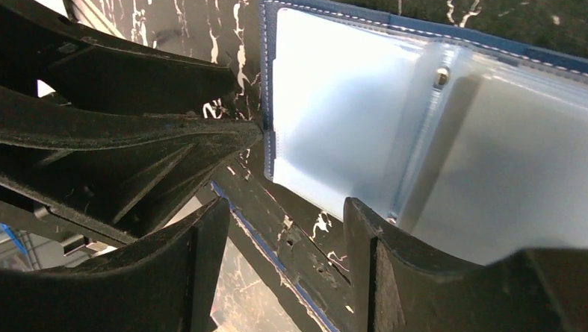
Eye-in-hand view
In terms of depth, which comes first from the camera: pixel column 101, row 92 or pixel column 172, row 242? Answer in a sentence.
=> It's pixel column 172, row 242.
how about pixel column 104, row 94, is it farther than 90 mm from the camera
Yes or no?
=> Yes
Quick one: depth of pixel column 314, row 174? Tell me briefly.
=> Somewhere near 164 mm.
How far is pixel column 104, row 94 located from pixel column 314, row 174? Tell me briefly.
=> Looks like 114 mm.
Any idea how far pixel column 101, row 92 is from pixel column 157, row 111? Tell me briefly.
=> About 29 mm apart.
Pixel column 157, row 111 is how far from the camera? Tell me briefly.
=> Somewhere near 184 mm.
i need the depth for pixel column 496, row 121
Tell me briefly.
=> About 94 mm.
